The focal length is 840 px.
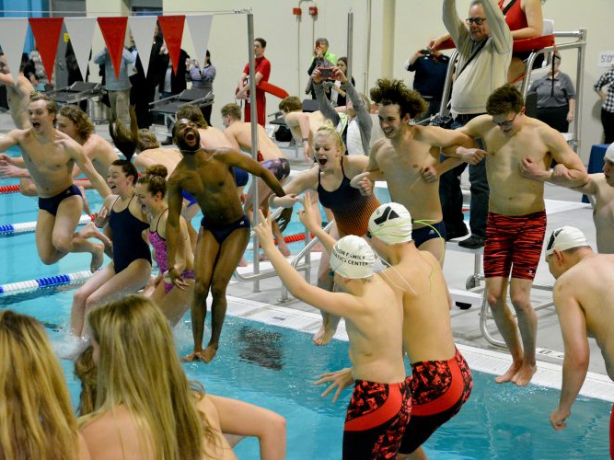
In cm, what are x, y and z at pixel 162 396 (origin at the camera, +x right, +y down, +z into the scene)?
(-42, 48, 243)

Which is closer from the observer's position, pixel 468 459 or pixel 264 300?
pixel 468 459

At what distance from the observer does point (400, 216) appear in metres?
3.97

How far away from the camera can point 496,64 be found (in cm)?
619

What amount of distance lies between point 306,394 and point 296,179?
1.53m

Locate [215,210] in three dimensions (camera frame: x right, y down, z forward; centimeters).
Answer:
(-60, -13, 553)

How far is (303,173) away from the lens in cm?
614

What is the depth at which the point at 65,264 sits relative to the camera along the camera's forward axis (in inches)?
378

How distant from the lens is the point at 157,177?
5.93m

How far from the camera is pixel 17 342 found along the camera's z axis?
84.9 inches

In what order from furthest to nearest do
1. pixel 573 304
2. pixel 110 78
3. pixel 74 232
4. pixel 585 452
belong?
pixel 110 78 → pixel 74 232 → pixel 585 452 → pixel 573 304

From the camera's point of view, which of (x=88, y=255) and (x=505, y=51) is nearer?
(x=505, y=51)

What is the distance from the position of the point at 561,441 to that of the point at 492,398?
0.71m

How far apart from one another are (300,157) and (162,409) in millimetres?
13972

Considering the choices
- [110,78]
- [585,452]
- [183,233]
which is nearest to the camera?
[585,452]

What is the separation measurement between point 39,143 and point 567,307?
16.6 ft

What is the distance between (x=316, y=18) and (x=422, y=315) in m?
14.3

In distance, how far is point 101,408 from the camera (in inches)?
95.4

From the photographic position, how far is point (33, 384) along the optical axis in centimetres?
216

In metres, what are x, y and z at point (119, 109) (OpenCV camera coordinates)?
(-3.57, -2.30, 16.03)

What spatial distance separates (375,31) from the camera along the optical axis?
16370 millimetres

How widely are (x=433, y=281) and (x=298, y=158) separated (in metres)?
12.2

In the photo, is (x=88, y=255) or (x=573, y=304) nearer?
(x=573, y=304)
